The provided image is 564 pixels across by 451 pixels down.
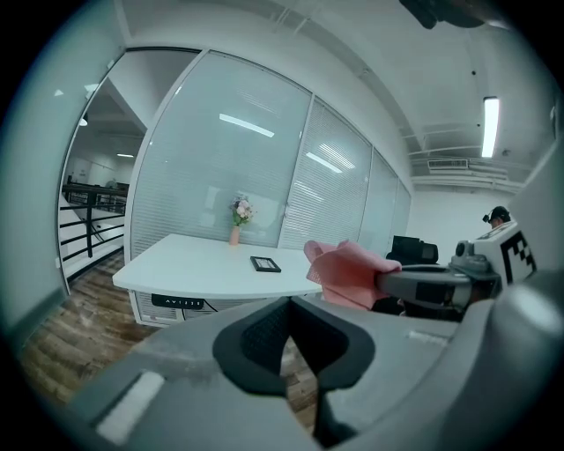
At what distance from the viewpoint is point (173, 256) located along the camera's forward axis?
423mm

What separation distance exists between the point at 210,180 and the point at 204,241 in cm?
39.9

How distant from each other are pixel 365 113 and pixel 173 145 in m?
2.289

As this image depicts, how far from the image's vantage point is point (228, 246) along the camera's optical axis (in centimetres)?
77.3

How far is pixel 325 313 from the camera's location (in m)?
0.074

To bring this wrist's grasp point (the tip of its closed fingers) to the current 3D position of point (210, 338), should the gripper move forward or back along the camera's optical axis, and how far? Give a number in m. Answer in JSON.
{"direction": "back", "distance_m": 0.064}

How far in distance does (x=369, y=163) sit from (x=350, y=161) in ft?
1.447

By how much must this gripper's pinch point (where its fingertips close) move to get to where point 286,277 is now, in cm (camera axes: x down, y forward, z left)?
(15.5, 42.5, -0.6)

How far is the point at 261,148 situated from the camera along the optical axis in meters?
0.885

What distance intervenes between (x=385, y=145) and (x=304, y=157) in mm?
1752

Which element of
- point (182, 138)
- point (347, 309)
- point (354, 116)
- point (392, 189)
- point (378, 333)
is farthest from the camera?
point (392, 189)

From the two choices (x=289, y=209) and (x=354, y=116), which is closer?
(x=289, y=209)

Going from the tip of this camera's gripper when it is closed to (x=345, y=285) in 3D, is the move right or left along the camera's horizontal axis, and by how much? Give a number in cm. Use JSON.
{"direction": "right", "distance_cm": 6.7}

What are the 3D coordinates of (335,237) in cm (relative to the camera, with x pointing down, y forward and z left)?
(10.9, 134.5, -54.6)

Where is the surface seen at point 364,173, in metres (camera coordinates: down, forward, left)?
(-0.675, 1.443, -1.008)

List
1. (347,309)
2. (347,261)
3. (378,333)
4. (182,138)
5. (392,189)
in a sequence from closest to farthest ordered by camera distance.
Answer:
(378,333)
(347,309)
(347,261)
(182,138)
(392,189)

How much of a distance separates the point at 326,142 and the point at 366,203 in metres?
0.920

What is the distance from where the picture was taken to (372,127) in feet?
4.771

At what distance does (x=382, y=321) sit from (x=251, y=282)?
1.406ft

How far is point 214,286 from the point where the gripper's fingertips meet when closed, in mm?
326

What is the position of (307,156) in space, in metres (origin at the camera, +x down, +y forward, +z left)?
(-0.611, 1.057, -0.204)

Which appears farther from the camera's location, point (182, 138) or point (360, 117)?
point (360, 117)

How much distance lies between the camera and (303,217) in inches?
44.59

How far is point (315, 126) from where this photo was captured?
1.050 metres

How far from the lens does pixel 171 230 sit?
0.713m

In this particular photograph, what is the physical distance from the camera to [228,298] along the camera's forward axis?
1.057 ft

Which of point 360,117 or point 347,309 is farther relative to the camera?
point 360,117
